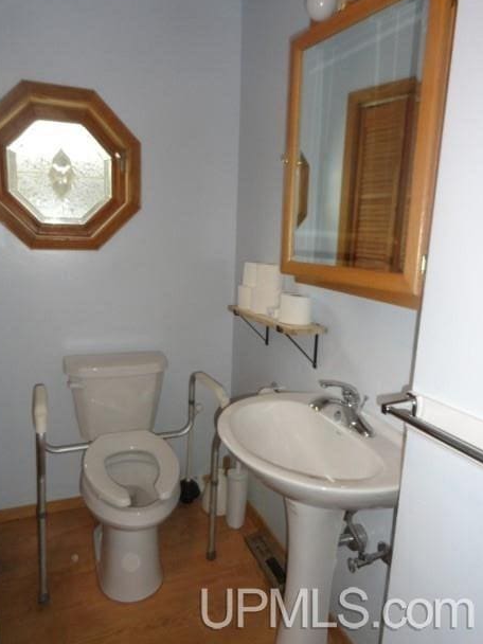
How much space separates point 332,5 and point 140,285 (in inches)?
51.4

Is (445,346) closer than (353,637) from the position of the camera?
Yes

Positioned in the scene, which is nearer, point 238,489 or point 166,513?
point 166,513

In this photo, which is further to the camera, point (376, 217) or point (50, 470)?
point (50, 470)

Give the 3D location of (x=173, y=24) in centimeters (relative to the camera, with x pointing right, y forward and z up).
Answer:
(-29, 192, 127)

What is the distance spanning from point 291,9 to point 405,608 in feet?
6.13

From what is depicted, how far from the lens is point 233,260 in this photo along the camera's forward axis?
222 centimetres

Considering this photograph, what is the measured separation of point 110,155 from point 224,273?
73 cm

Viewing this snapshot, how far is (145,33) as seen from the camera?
188 cm

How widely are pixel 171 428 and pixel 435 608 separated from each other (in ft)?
5.23

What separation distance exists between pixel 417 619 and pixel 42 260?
5.85 ft

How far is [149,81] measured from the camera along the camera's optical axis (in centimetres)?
193

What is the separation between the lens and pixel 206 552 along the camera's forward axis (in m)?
1.95

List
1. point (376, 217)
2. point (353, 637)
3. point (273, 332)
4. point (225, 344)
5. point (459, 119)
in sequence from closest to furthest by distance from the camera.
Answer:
1. point (459, 119)
2. point (376, 217)
3. point (353, 637)
4. point (273, 332)
5. point (225, 344)

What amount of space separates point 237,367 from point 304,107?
1.26 metres

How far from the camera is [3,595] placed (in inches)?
66.1

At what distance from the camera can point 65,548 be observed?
6.34 feet

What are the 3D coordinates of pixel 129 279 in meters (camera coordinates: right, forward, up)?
(-0.51, 2.05, 0.20)

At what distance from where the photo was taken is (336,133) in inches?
53.3

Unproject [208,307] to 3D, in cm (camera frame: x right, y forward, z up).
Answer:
(-16, 222, 7)

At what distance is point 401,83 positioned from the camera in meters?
1.08

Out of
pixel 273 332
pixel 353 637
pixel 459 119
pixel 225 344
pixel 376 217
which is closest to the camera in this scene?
pixel 459 119

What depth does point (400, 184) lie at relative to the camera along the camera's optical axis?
3.54 feet
